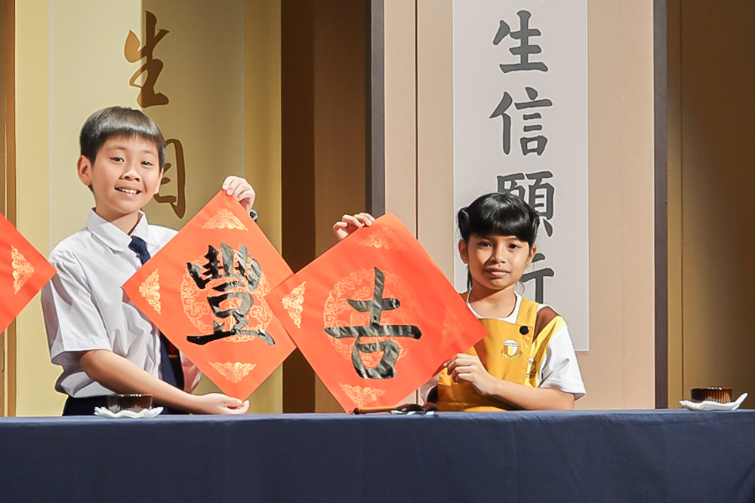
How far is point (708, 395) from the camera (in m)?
3.549
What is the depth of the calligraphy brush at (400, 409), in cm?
342.4
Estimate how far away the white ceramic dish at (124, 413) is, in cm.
333.9
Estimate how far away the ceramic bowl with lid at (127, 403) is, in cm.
334.6
